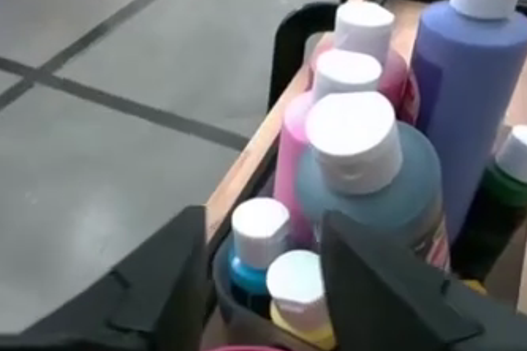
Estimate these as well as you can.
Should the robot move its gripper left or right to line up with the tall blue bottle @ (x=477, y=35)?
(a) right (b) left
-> a
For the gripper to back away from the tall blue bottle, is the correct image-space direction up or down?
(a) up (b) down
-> b
